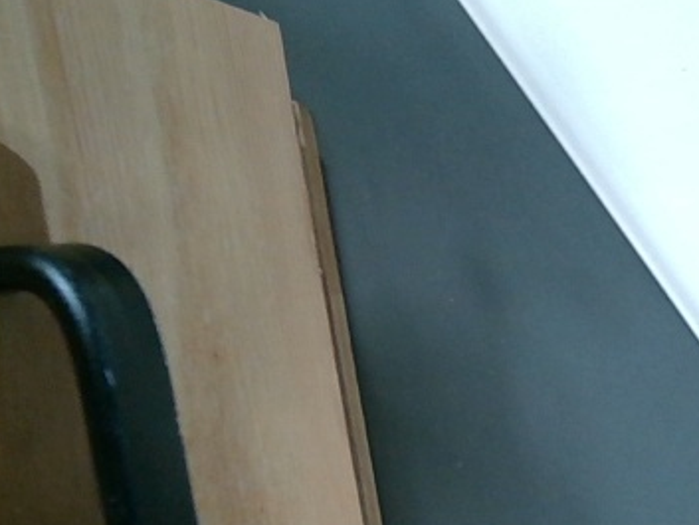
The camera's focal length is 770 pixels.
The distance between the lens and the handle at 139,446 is 12 cm.
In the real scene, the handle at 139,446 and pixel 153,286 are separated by 7 cm, point to point.
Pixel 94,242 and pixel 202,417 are 5 cm apart.
